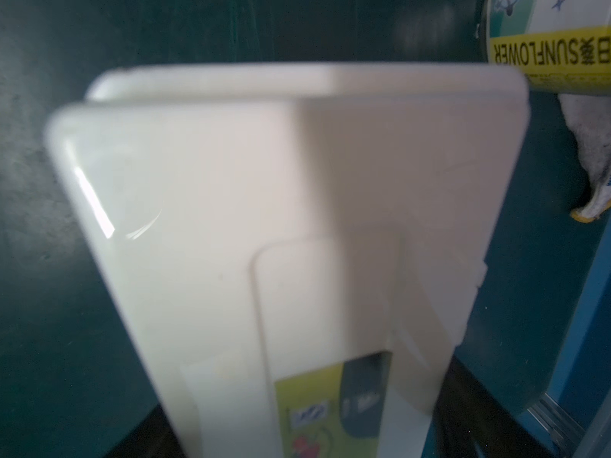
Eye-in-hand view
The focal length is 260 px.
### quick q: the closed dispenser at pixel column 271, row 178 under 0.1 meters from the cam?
yep

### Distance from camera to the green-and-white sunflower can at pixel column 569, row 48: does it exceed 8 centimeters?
yep

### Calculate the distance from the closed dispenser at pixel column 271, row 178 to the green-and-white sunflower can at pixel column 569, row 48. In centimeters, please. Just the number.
16.3

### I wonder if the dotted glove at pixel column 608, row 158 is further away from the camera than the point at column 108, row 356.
yep

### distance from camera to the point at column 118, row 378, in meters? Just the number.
0.166

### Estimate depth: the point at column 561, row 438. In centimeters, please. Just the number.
38.6

